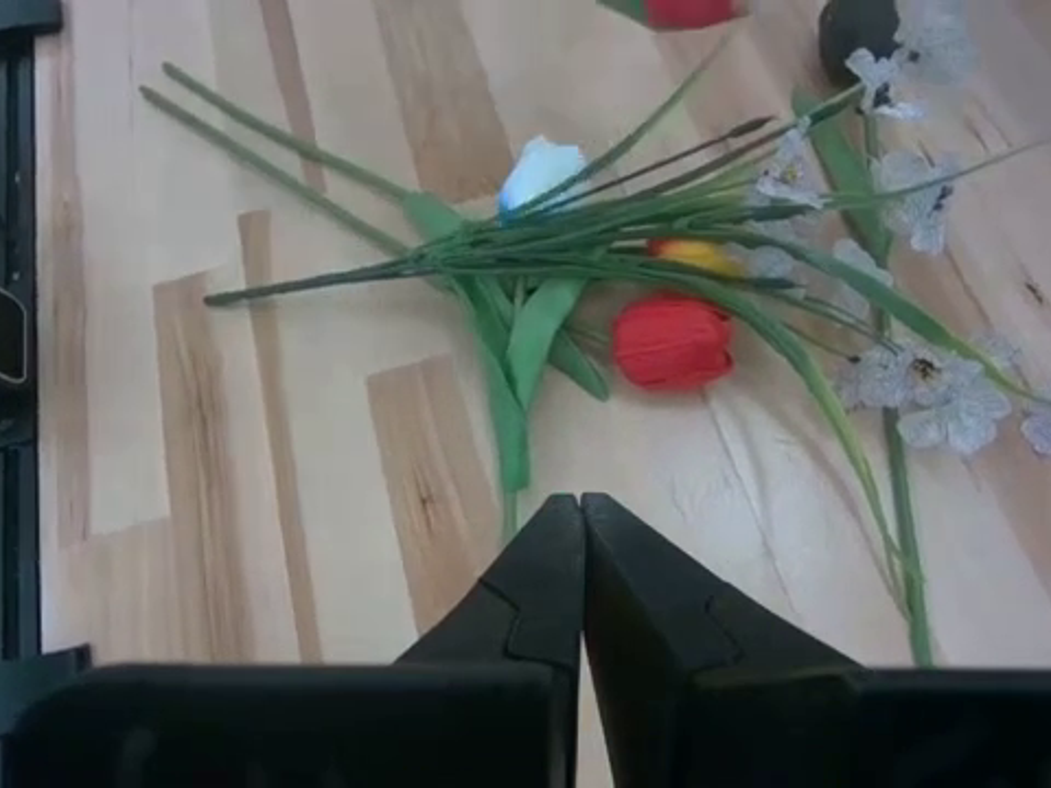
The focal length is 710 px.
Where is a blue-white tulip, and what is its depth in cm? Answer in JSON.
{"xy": [548, 163], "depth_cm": 29.4}
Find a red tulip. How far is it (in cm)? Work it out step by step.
Location: (671, 327)
Edges: (614, 343), (728, 343)
Size in pixels = 728 − 614 = 114 px
Actual size ≈ 4.2 cm
Distance from the camera = focal length × actual size / size in pixels = 710 × 4.2 / 114 = 26.2 cm
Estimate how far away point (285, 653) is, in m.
0.26
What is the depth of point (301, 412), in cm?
29.9
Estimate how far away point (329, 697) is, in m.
0.04
